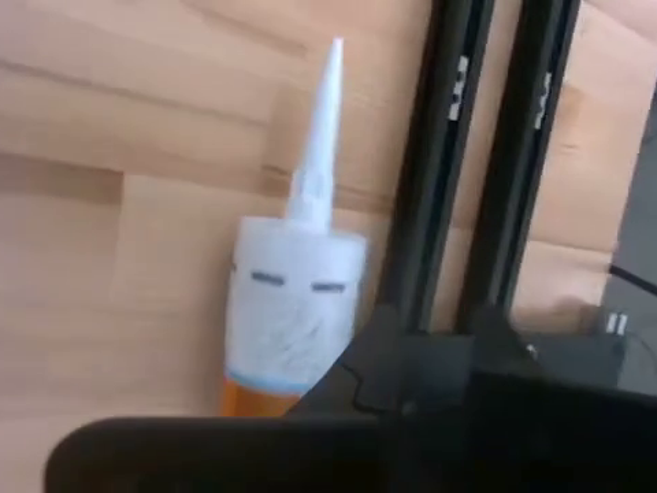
Relative to the camera, is pixel (x=490, y=436) nearer than pixel (x=234, y=406)? Return a boolean.
True

What depth does the camera see pixel (x=489, y=259) at?
9.3 inches.

Which is at a greater distance from the camera, pixel (x=379, y=371) or pixel (x=322, y=63)?
Pixel (x=322, y=63).

